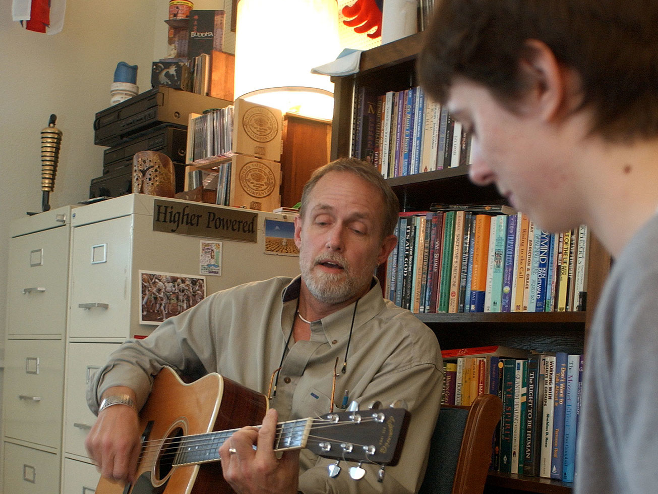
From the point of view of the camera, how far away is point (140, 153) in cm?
229

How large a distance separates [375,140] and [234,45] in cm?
168

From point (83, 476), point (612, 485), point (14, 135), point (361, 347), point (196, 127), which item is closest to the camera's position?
point (612, 485)

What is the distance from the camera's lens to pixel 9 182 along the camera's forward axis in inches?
117

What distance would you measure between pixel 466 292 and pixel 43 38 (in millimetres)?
2403

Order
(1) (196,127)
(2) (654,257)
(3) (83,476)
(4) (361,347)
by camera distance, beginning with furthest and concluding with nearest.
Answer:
(1) (196,127) → (3) (83,476) → (4) (361,347) → (2) (654,257)

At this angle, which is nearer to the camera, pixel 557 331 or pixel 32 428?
pixel 557 331

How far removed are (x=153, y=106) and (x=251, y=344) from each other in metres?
1.35

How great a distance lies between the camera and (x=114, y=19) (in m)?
3.35

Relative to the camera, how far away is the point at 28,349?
249cm

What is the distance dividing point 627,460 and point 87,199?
3.07m

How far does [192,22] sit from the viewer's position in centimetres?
290

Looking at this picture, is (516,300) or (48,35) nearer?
(516,300)

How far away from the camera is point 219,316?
5.39 ft

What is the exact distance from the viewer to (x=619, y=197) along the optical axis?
501 millimetres

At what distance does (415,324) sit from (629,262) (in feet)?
3.40

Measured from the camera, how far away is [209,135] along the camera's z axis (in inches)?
96.6

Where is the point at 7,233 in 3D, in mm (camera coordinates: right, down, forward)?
(-1345, -55, 2965)

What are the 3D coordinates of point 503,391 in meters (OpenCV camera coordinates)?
(0.40, 0.33, 1.58)

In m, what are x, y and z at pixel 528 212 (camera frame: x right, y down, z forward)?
(0.17, -0.03, 0.58)

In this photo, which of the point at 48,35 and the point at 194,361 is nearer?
the point at 194,361

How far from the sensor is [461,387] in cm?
166

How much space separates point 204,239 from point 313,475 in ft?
3.30
